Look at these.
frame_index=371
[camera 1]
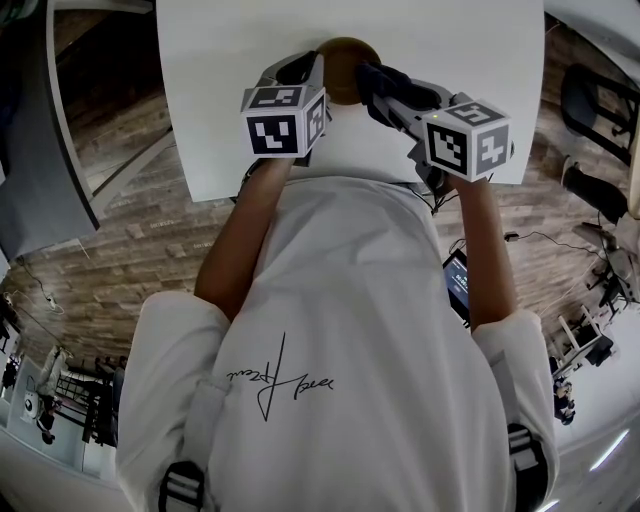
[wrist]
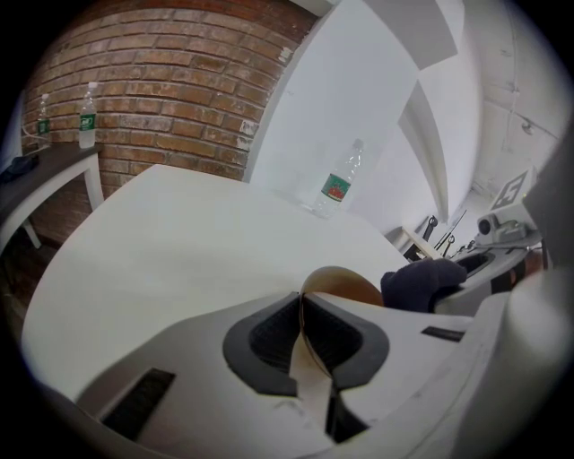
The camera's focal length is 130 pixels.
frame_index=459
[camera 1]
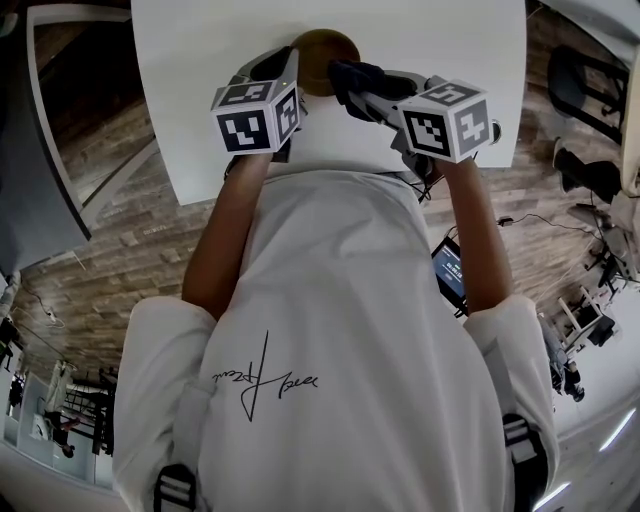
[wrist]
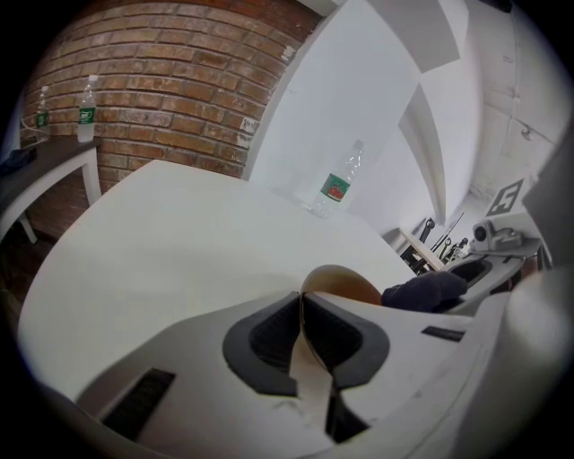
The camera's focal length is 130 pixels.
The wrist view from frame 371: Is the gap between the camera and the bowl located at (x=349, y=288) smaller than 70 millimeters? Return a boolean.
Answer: false
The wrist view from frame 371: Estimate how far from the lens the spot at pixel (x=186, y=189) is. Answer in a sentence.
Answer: The camera is separated from the spot at pixel (x=186, y=189) by 213 millimeters.
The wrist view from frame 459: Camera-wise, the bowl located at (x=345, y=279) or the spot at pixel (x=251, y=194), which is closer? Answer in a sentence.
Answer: In the comparison between the bowl located at (x=345, y=279) and the spot at pixel (x=251, y=194), the closer to the camera is the bowl located at (x=345, y=279).
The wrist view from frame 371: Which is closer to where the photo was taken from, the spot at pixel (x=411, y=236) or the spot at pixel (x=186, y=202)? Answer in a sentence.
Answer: The spot at pixel (x=411, y=236) and the spot at pixel (x=186, y=202) differ in depth, and the closer of them is the spot at pixel (x=186, y=202).
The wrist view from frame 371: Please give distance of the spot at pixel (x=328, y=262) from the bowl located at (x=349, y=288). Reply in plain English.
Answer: Straight-line distance, the spot at pixel (x=328, y=262) to the bowl located at (x=349, y=288): 79 millimeters.
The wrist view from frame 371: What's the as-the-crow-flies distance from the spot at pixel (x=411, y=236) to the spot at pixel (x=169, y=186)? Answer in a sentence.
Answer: Measured point to point, the spot at pixel (x=411, y=236) and the spot at pixel (x=169, y=186) are 1890 millimeters apart.
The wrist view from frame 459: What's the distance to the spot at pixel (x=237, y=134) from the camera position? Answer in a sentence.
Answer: The spot at pixel (x=237, y=134) is at a depth of 402 millimeters.
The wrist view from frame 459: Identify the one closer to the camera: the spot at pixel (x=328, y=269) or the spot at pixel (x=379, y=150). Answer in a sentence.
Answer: Of the spot at pixel (x=328, y=269) and the spot at pixel (x=379, y=150), the one in front from the camera's view is the spot at pixel (x=328, y=269).
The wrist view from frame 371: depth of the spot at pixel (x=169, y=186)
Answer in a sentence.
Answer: The spot at pixel (x=169, y=186) appears at a camera distance of 197 millimeters.
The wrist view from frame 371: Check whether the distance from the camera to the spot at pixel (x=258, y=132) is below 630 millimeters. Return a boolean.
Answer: true
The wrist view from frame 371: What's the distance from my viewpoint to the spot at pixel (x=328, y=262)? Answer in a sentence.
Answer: The range from the camera to the spot at pixel (x=328, y=262) is 226 millimeters.
